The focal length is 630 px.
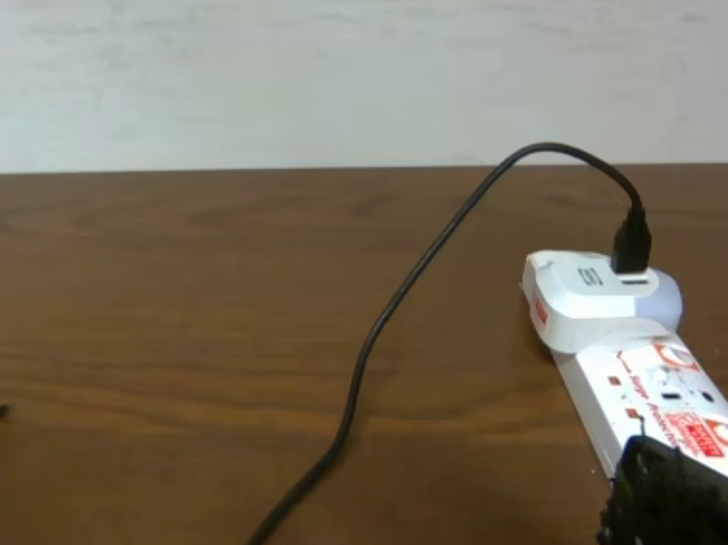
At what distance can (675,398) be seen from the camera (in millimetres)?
312

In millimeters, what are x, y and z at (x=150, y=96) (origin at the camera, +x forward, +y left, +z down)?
(574, 204, -168)

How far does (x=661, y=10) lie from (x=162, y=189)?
1.527 ft

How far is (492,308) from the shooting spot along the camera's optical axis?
416 mm

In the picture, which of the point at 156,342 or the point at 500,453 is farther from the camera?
the point at 156,342

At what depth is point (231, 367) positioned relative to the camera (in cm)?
36.2

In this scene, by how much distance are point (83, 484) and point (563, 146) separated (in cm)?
47.4

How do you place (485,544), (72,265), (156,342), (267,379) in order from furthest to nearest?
(72,265) → (156,342) → (267,379) → (485,544)

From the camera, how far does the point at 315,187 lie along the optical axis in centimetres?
57.5

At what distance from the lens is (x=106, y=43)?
1.797 feet

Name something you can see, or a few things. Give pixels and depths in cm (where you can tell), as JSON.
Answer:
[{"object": "cable", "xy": [392, 309]}, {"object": "socket", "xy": [638, 361], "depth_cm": 32.9}]

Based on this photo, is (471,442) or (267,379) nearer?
(471,442)

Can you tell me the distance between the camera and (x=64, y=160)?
60.1 cm

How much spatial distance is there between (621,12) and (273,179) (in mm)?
335

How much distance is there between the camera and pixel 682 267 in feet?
1.506

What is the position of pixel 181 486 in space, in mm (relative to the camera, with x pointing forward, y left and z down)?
(290, 88, 103)

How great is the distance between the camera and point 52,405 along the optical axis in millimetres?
332

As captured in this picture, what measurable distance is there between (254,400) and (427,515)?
112mm
